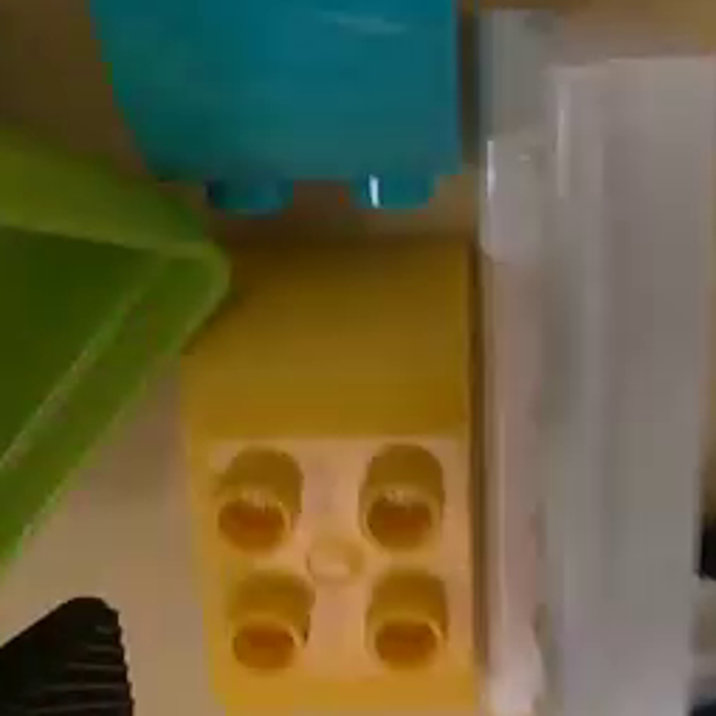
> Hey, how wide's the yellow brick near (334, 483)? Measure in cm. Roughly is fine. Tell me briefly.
Just about 3 cm.
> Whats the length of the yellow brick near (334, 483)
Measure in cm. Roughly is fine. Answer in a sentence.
I'd put the yellow brick near (334, 483) at 5 cm.
